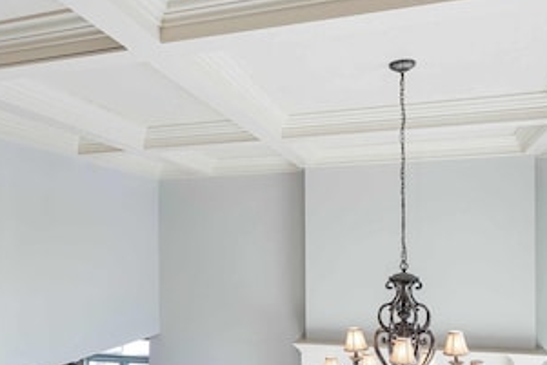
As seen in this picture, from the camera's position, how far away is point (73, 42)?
2503mm

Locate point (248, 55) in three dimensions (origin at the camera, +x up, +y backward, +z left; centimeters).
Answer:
(64, -297, 14)

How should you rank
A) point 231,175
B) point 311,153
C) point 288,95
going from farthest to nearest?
point 231,175, point 311,153, point 288,95

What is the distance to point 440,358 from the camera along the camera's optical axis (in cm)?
494

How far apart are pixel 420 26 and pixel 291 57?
0.66 m

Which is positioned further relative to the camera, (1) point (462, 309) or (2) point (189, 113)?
(1) point (462, 309)

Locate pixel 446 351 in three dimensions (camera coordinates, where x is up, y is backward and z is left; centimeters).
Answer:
(-100, -326, -101)

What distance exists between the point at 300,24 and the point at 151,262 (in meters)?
4.41

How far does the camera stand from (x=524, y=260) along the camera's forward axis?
5.00m

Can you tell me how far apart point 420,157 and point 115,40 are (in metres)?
3.47

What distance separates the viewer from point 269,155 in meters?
5.68

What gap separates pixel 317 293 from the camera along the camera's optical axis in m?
5.43

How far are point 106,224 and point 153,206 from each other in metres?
0.99

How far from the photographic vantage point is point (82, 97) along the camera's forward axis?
3.57 meters

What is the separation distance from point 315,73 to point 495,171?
259 cm

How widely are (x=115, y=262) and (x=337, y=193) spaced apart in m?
2.27

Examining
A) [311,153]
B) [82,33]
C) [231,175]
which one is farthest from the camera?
[231,175]

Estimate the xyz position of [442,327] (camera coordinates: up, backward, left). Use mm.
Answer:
(-1349, -5103, -1543)

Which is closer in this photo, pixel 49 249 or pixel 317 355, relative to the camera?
pixel 49 249

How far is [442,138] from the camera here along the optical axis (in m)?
4.74

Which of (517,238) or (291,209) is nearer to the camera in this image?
(517,238)

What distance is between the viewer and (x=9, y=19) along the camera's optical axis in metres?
2.50

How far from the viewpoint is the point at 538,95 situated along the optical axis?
3.73m
